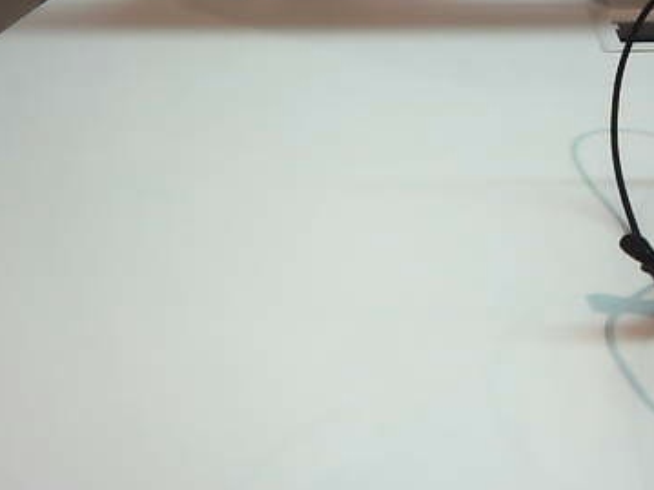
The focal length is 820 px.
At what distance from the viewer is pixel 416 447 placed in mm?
297

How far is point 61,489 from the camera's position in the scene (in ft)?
0.96

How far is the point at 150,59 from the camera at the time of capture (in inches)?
25.84

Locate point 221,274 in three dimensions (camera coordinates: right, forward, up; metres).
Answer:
(-0.051, 0.398, -0.014)

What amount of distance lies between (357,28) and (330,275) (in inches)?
14.14

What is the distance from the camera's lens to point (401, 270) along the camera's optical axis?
390mm

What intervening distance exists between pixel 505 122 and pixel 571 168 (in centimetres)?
6.9

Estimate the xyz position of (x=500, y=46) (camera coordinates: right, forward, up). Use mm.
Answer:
(133, 631, 153)

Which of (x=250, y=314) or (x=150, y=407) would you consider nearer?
(x=150, y=407)

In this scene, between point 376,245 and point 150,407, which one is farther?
point 376,245

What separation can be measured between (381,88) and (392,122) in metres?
0.06

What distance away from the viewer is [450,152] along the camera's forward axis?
19.29 inches

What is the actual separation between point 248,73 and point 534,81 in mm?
209

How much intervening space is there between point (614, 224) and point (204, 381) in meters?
0.22

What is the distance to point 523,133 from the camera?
1.649 ft

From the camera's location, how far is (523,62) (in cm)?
60.2

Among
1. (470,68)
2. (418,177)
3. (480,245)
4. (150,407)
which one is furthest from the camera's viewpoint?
(470,68)

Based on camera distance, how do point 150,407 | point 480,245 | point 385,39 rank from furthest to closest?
point 385,39
point 480,245
point 150,407

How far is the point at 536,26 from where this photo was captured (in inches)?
26.24

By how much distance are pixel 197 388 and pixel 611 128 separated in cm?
27.4

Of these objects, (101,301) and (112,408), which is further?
(101,301)

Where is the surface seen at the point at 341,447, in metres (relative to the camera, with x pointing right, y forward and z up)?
(0.005, 0.300, -0.073)

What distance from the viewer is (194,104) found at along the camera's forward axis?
57.5cm
